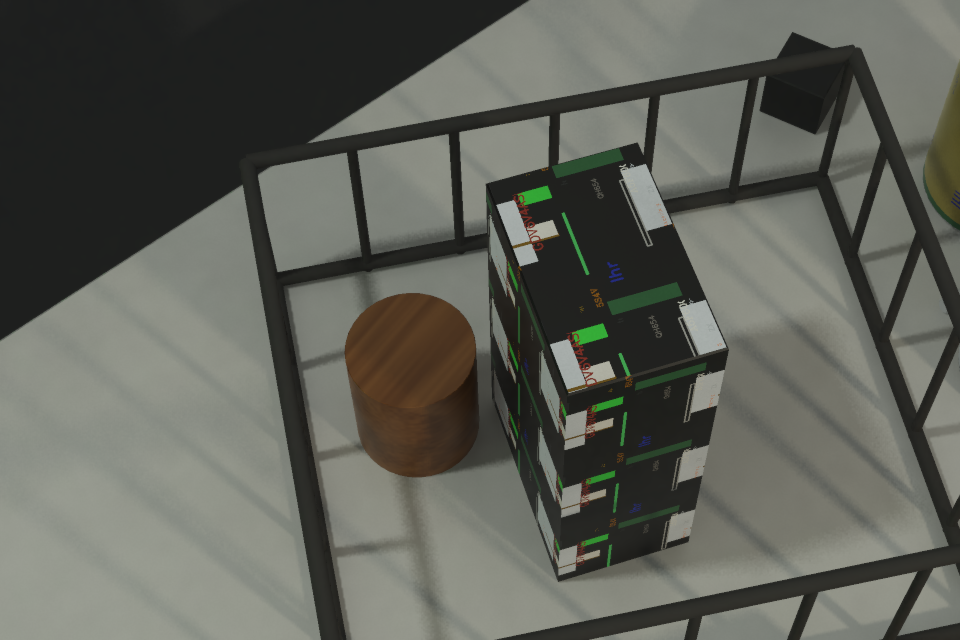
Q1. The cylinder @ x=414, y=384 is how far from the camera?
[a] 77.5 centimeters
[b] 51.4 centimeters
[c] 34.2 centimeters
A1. a

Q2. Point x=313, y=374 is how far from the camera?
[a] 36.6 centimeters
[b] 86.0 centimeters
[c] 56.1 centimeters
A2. b

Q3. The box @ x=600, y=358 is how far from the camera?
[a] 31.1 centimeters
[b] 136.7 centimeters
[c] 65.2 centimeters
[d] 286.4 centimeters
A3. c

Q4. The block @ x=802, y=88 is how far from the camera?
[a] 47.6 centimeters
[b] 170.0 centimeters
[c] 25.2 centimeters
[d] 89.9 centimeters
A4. d

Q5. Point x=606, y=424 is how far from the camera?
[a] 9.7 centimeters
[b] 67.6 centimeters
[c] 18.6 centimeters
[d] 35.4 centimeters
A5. b

